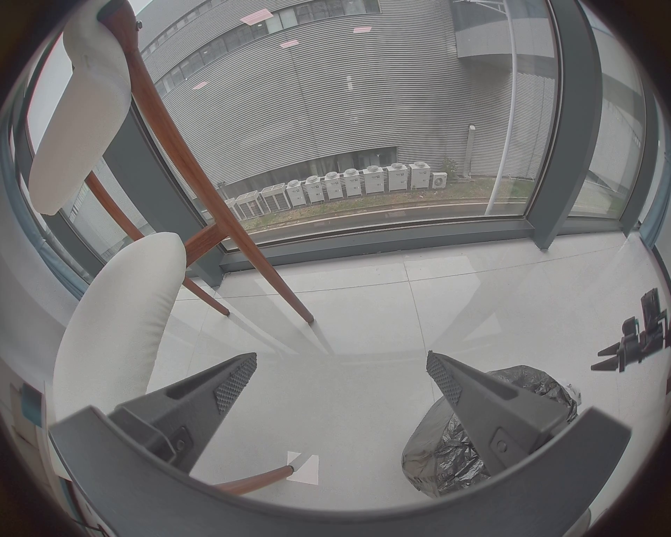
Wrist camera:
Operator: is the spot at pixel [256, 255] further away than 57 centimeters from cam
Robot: no
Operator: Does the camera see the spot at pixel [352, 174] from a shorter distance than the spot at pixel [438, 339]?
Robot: no
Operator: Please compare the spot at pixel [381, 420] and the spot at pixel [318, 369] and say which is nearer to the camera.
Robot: the spot at pixel [381, 420]
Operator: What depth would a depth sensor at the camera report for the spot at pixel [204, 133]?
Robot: ~39.0 centimeters
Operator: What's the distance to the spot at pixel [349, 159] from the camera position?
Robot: ~48.7 centimeters
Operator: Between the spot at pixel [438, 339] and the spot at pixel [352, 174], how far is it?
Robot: ~53.8 centimeters
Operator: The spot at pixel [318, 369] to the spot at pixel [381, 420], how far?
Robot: ~20.3 centimeters
